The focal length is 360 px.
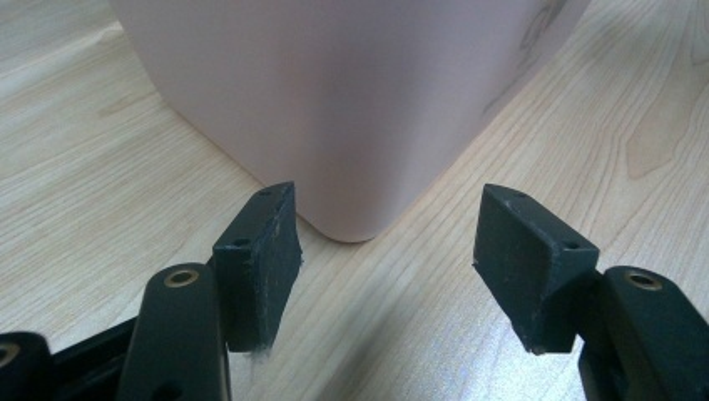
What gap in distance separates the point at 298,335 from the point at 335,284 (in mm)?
24

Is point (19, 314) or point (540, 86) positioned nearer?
point (19, 314)

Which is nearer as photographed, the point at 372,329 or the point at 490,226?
the point at 490,226

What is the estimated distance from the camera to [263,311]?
0.07 metres

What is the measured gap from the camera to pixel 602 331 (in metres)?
0.07

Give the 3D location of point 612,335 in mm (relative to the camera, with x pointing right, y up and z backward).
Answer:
(45, -23, -62)

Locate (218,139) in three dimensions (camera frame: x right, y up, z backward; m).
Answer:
(-0.063, 0.028, -0.167)

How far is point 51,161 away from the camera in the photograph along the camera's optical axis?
16.8 centimetres

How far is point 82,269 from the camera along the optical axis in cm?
14.2

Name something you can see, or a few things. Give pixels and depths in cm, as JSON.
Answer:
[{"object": "wooden counter", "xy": [101, 151], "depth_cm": 17.3}]

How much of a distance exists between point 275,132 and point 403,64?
42 millimetres

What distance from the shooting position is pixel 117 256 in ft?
0.48

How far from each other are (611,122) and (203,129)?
22.1 centimetres

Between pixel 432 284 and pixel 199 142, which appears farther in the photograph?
pixel 199 142

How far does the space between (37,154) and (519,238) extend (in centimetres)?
20.9

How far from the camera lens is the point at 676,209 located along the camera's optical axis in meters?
0.17

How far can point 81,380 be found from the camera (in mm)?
59

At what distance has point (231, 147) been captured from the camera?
0.530ft
